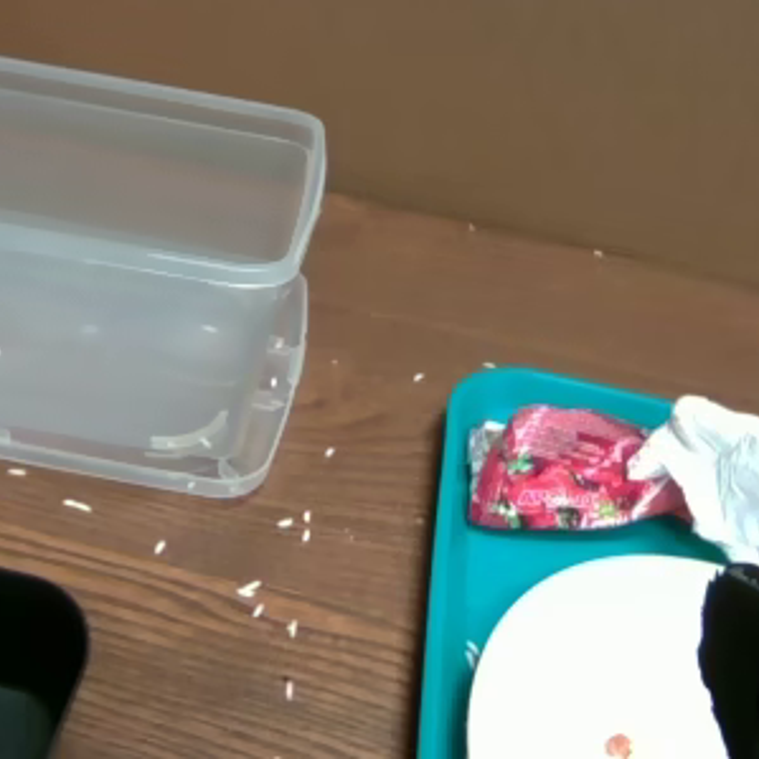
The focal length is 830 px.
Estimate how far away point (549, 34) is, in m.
0.543
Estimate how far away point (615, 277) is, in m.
0.575
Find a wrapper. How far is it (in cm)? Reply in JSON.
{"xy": [562, 475], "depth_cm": 34.5}
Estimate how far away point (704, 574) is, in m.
0.308
